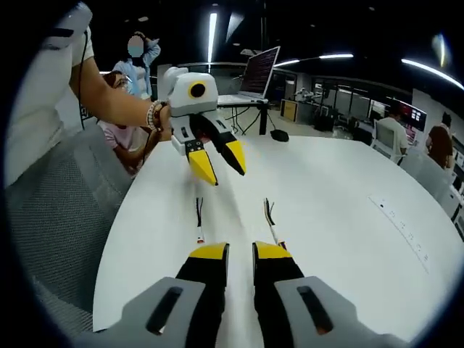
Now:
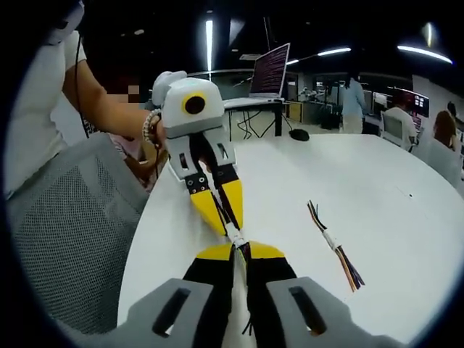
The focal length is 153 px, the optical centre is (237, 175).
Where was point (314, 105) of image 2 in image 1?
[309, 106]
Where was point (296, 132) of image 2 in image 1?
[276, 132]
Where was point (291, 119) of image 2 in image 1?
[284, 117]
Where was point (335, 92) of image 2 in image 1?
[332, 95]
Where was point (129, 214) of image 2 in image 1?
[114, 198]
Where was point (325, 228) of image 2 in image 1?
[273, 225]
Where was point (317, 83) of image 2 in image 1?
[316, 85]
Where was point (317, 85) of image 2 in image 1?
[315, 87]
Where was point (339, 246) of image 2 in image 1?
[283, 243]
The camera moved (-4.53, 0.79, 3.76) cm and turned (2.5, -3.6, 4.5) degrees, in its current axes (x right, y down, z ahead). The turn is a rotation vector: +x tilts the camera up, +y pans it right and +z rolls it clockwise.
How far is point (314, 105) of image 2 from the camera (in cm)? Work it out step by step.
Same point in image 1: (309, 106)
Lens distortion: too large to triangulate
Depth by eye ≈ 412.1 cm
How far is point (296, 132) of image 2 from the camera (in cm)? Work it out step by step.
Same point in image 1: (276, 132)
Lens distortion: too large to triangulate
Depth by eye ≈ 54.5 cm
